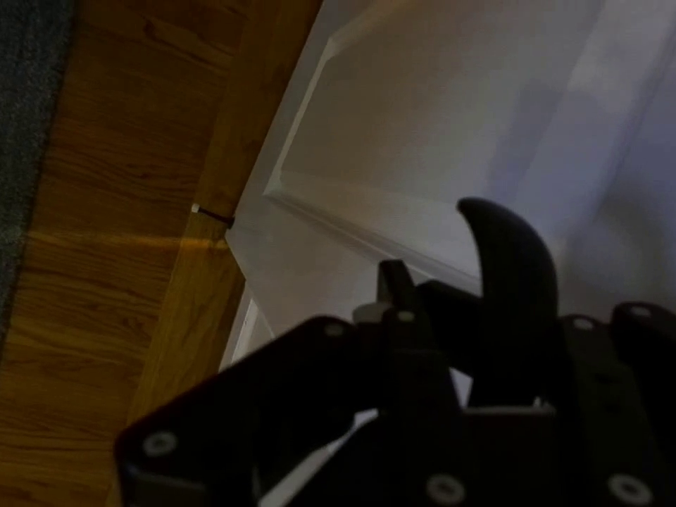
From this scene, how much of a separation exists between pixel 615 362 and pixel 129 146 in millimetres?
938

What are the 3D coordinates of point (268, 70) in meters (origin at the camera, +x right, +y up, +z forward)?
(-0.131, 0.344, 0.964)

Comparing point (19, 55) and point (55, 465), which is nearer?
point (19, 55)

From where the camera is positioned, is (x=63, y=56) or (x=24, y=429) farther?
(x=24, y=429)

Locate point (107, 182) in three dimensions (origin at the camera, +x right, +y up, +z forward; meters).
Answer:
(-0.414, 0.128, 0.912)

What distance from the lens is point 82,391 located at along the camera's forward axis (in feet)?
3.164

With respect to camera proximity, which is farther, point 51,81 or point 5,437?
point 5,437

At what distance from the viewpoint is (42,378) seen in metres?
0.937

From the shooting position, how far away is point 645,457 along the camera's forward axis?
0.076 m

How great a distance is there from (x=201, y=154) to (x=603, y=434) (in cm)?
94.6

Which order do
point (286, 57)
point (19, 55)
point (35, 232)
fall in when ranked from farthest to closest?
point (286, 57), point (35, 232), point (19, 55)

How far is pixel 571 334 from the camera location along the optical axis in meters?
0.120

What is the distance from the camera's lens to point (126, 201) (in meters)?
0.928

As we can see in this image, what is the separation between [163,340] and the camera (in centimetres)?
99.5

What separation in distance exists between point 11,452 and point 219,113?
2.434ft

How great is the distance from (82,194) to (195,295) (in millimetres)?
273

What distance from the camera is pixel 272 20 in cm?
95.1

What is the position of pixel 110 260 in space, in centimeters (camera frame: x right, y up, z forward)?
(-41.9, -1.2, 93.8)

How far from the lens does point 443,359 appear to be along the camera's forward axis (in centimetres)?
10.3

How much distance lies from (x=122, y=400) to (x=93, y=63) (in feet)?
2.045

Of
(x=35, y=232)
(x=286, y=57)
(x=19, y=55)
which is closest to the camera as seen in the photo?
(x=19, y=55)

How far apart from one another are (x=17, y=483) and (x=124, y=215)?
55.2 cm

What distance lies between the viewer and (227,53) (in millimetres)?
937
